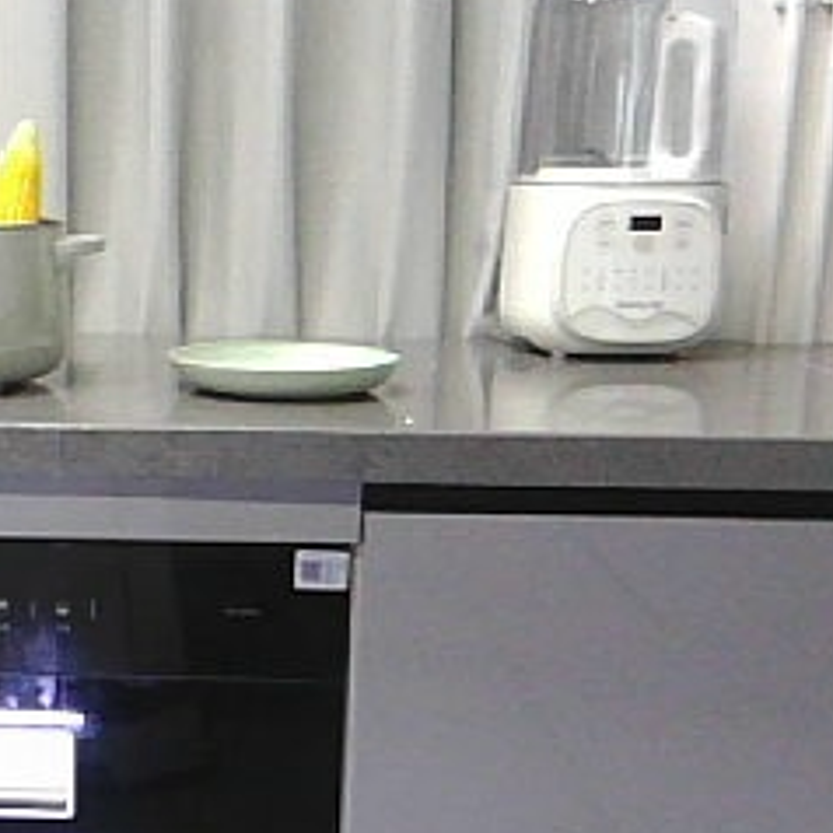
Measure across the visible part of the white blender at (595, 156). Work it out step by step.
Real size ~ 20.2 cm
Opposite edges: (523, 151), (719, 166)
Apparent size = sqrt((719 - 523)**2 + (166 - 151)**2) = 197 px
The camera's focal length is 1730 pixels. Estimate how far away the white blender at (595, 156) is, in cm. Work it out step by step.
Depth = focal length * real size / apparent size = 1730 * 20.2 / 197 = 177.4 cm
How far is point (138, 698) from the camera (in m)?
1.36
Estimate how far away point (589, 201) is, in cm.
165.0
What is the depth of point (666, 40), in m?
1.66
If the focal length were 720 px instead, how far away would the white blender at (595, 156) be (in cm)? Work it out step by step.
Depth = focal length * real size / apparent size = 720 * 20.2 / 197 = 73.8 cm
